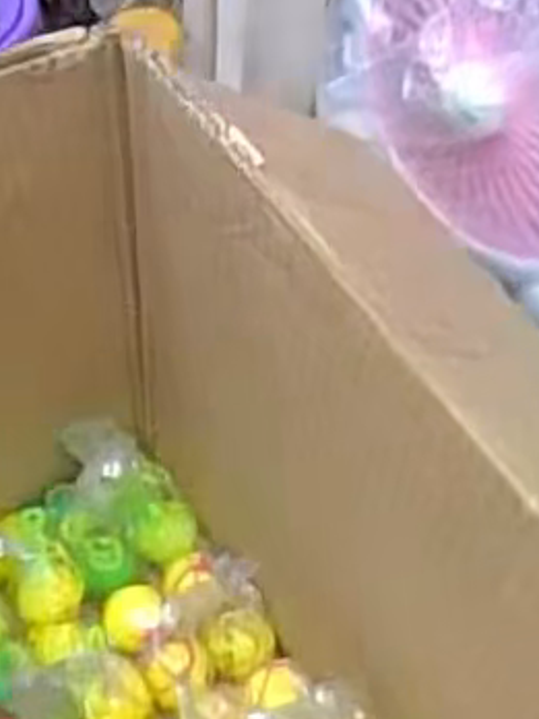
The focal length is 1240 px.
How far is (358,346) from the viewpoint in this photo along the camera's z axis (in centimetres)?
43.0

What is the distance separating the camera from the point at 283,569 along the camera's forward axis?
770 mm

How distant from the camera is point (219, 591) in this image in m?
0.681

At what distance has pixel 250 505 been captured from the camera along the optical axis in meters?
0.750

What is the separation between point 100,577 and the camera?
694mm

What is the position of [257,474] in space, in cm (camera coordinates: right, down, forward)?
(-0.8, 6.9, 74.2)

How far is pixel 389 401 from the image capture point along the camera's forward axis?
436 millimetres

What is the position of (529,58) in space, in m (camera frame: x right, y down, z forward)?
(0.121, -0.141, 0.583)

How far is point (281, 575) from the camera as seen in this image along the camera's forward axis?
30.40 inches

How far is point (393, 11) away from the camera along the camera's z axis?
2.201 feet

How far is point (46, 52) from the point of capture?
19.15 inches
